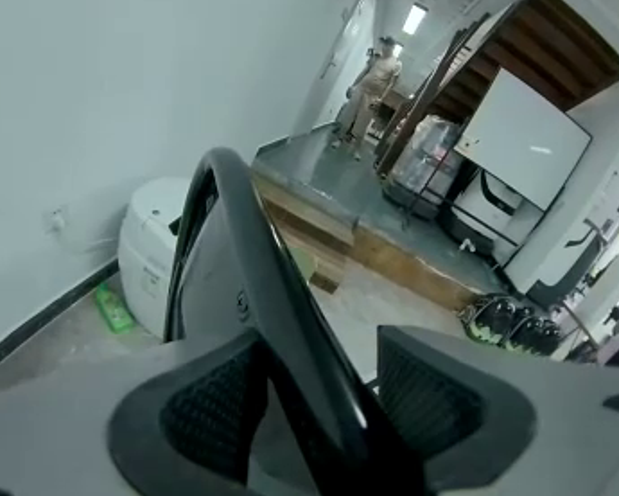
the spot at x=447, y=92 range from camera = 9.5 ft
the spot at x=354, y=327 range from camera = 5.3 ft
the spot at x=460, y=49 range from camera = 8.4 ft
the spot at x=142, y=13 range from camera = 1.6 ft
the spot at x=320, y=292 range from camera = 5.7 ft
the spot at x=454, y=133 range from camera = 8.3 ft
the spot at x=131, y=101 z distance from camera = 2.2 ft
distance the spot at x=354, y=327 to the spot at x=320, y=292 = 1.0 ft
